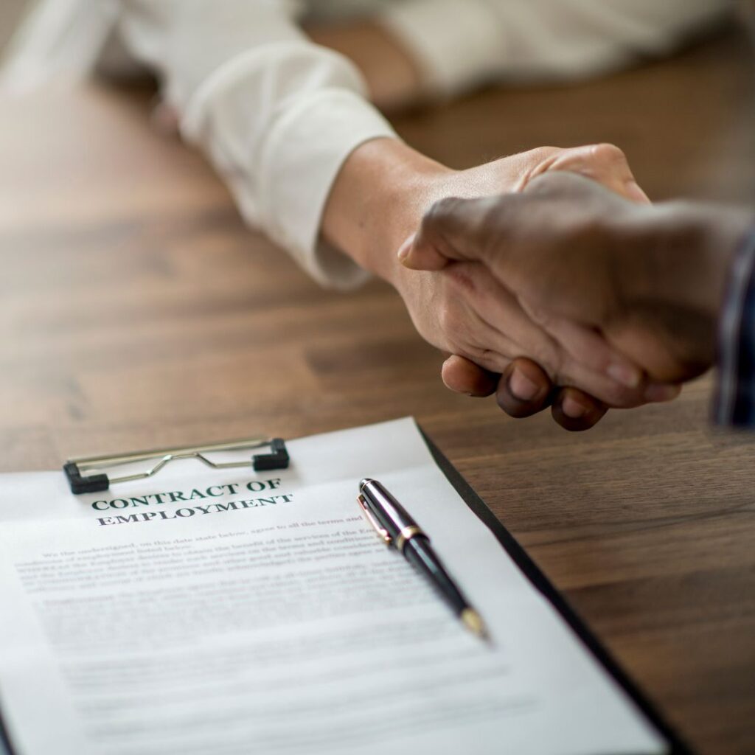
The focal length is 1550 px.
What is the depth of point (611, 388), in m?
0.816
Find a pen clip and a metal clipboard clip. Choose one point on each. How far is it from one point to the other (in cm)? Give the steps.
Pen clip: at (374, 521), depth ≈ 78.9 cm
Metal clipboard clip: at (169, 456), depth ≈ 86.0 cm
Difference in the image plane ≈ 11.7 cm
Depth difference = 86.0 - 78.9 = 7.1 cm
Straight-line distance = sqrt(difference in the image plane^2 + depth difference^2) = sqrt(11.7^2 + 7.1^2) = 13.7 cm
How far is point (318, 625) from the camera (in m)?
0.712
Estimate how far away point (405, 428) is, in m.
0.890
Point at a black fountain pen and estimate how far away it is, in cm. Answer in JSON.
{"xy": [414, 548], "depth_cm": 75.6}
